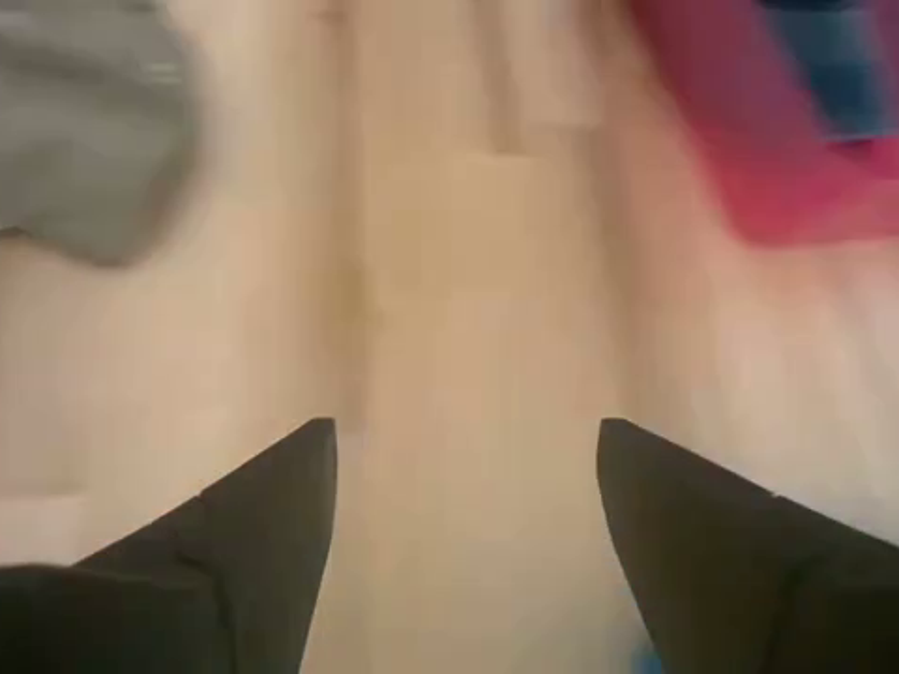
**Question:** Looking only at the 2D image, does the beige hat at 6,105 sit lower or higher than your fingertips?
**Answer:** higher

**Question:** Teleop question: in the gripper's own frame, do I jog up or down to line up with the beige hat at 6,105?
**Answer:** up

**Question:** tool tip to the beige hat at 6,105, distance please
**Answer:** 195 millimetres

